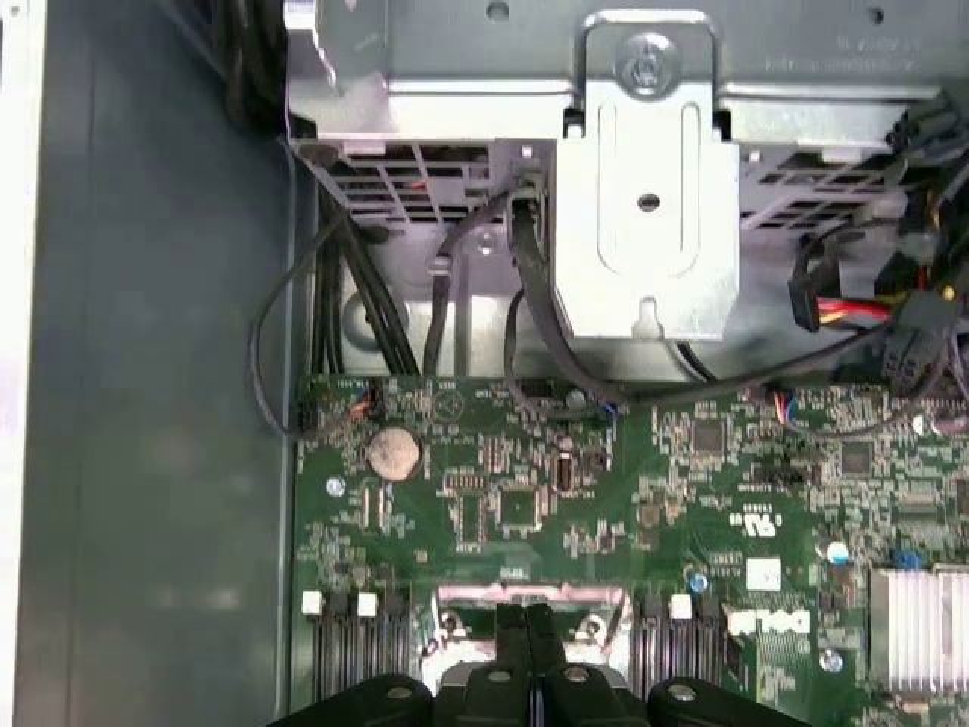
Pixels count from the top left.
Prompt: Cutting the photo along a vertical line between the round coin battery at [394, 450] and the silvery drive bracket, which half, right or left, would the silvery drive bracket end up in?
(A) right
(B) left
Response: A

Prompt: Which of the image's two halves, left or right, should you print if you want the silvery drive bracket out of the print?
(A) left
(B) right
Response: A

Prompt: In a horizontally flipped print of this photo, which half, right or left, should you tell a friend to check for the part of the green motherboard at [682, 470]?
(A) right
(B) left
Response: B

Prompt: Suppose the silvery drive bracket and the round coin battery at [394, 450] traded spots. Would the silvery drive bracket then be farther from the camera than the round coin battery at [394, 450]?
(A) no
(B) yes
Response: B

